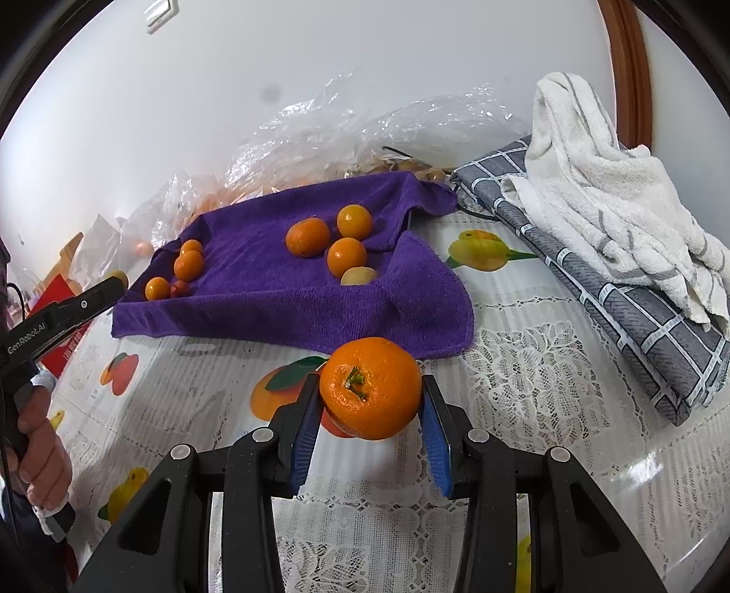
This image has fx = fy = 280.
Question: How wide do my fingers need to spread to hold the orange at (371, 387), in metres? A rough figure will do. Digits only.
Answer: 0.04

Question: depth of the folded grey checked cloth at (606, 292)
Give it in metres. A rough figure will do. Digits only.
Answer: 0.13

